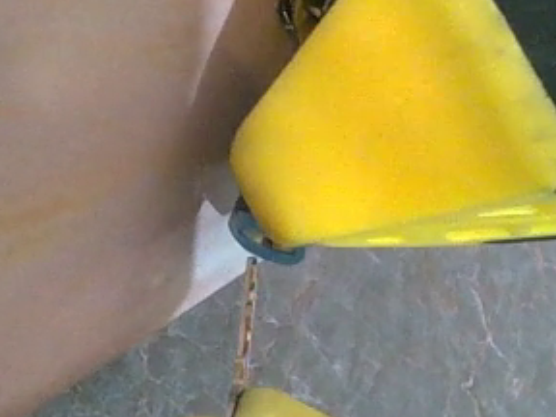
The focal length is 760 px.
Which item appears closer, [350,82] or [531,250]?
[350,82]

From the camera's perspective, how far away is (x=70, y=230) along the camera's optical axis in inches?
3.26

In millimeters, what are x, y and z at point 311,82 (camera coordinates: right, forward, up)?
(4, 87, 15)

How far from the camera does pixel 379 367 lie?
0.31 metres

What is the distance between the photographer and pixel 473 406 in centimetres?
33.9

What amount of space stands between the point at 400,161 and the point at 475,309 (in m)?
0.33

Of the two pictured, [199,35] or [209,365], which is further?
[209,365]

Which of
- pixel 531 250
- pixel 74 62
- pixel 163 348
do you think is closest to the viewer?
pixel 74 62

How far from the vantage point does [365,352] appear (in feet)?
1.02

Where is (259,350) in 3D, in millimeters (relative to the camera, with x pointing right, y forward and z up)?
(-7, 271, -49)

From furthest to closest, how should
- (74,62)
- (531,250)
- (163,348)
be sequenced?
(531,250) > (163,348) > (74,62)

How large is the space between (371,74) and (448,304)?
0.31m

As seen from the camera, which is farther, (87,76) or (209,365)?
(209,365)

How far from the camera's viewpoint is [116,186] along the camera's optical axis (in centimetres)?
8.8

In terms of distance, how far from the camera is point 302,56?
0.291 feet

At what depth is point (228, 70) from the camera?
0.10 m

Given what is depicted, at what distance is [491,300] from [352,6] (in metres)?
0.35

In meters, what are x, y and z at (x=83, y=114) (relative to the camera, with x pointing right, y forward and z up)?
(-0.020, 0.077, 0.010)

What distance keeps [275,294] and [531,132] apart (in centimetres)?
22.1

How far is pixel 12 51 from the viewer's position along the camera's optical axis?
0.07 meters

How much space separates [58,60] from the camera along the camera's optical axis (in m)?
0.07

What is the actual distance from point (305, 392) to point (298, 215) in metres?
0.20
